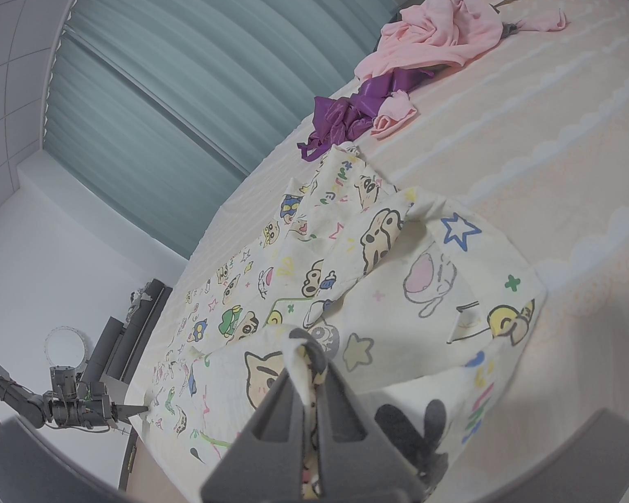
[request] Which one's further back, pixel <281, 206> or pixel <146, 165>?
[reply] My answer is pixel <146, 165>.
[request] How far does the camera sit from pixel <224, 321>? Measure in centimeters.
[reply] 27.9 cm, roughly.
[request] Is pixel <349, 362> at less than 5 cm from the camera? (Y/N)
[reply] N
